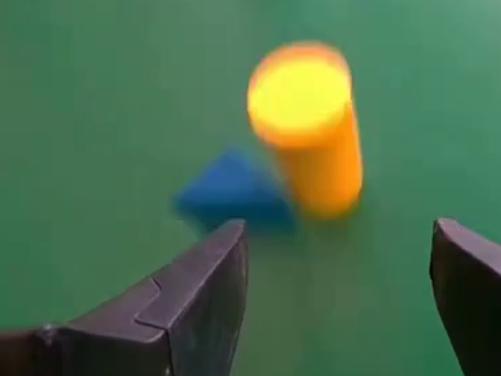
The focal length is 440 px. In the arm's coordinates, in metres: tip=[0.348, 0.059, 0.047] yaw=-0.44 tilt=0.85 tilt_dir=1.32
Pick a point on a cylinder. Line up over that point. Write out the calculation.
Cylinder: pixel (306, 126)
Going straight down, the gripper lands at: (363, 282)
Offset right in the image: about -0.008 m
Offset up in the image: about 0.029 m
Image right, in the arm's axes = (cos(yaw), sin(yaw)) = (cos(-0.44), sin(-0.44)) = (0.905, -0.426)
Image up, in the arm's axes = (-sin(yaw), cos(yaw)) = (0.426, 0.905)
Move = offset right * image right + offset up * image up = -0.008 * (0.905, -0.426) + 0.029 * (0.426, 0.905) = (0.005, 0.030) m
Goal = tip + move = (0.348, 0.059) + (0.005, 0.030) = (0.353, 0.089) m
Length of the move = sqrt(0.005^2 + 0.030^2) = 0.030 m
Lined up before moving (within 0.02 m)? 0.030 >= 0.02, so no
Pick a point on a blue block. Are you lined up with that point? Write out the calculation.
Blue block: pixel (231, 188)
Going straight down, the gripper lands at: (363, 282)
Offset right in the image: about -0.041 m
Offset up in the image: about 0.027 m
Image right, in the arm's axes = (cos(yaw), sin(yaw)) = (cos(-0.44), sin(-0.44)) = (0.905, -0.426)
Image up, in the arm's axes = (-sin(yaw), cos(yaw)) = (0.426, 0.905)
Move = offset right * image right + offset up * image up = -0.041 * (0.905, -0.426) + 0.027 * (0.426, 0.905) = (-0.026, 0.042) m
Goal = tip + move = (0.348, 0.059) + (-0.026, 0.042) = (0.322, 0.101) m
Length of the move = sqrt((-0.026)^2 + 0.042^2) = 0.049 m
Lined up (within 0.02 m)? 0.049 >= 0.02, so no
